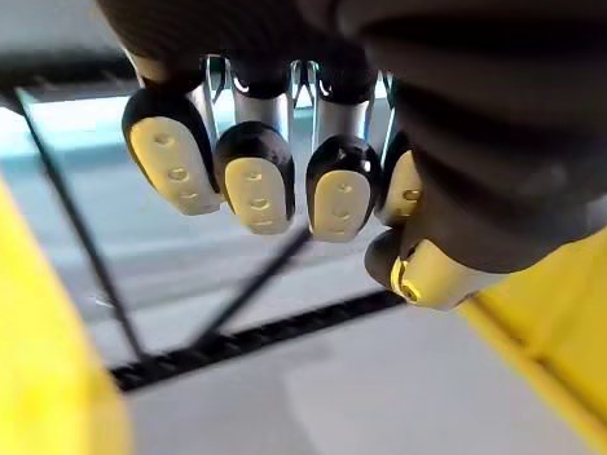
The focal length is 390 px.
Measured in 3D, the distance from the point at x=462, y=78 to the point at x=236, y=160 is 0.083m.
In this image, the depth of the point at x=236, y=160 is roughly 0.120m.
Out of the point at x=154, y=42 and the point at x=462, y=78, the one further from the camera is the point at x=154, y=42.
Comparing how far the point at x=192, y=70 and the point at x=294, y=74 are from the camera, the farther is the point at x=294, y=74.
